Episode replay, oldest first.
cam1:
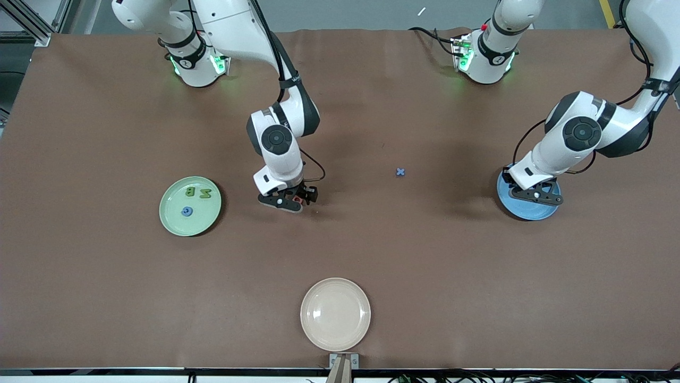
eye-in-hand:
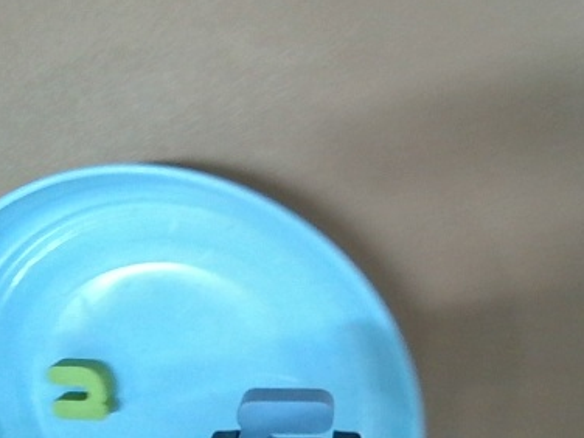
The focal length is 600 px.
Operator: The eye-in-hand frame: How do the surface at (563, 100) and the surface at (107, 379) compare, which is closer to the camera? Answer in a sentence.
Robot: It's the surface at (563, 100).
